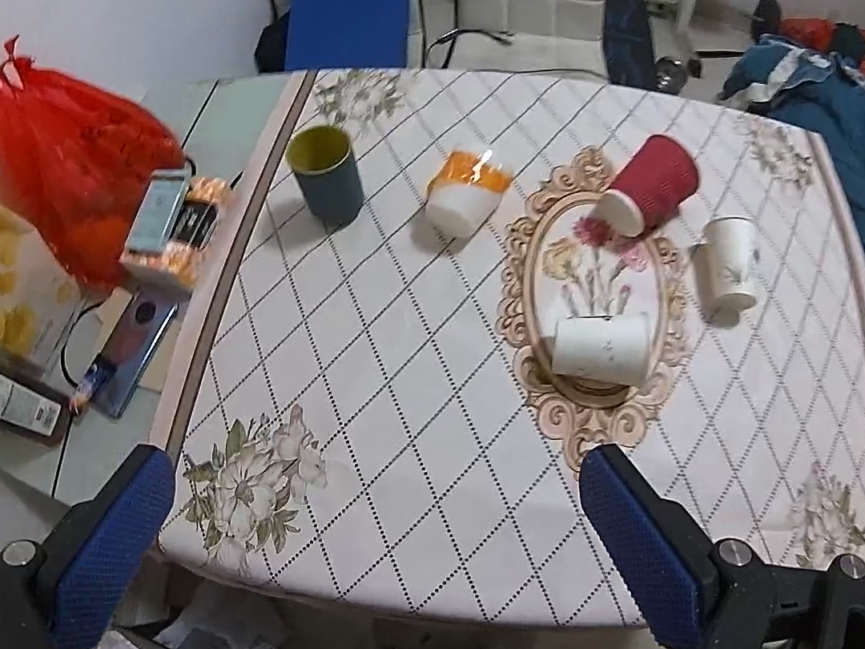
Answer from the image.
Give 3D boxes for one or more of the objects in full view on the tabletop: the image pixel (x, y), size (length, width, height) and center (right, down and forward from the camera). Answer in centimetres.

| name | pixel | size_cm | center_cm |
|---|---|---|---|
| white paper cup | [615, 349] | [8.7, 5.4, 6.8] | [15.2, 2.9, 44.0] |
| white paper cup | [730, 243] | [9.2, 5.5, 6.7] | [32.8, -5.6, 47.0] |
| dark red cup | [653, 185] | [10.7, 7.6, 8.0] | [24.7, -14.2, 50.4] |
| orange and white cup | [470, 184] | [14.4, 6.6, 7.4] | [5.3, -15.5, 52.1] |
| dark green cup | [321, 159] | [7.2, 6.5, 10.0] | [-11.1, -15.8, 51.5] |

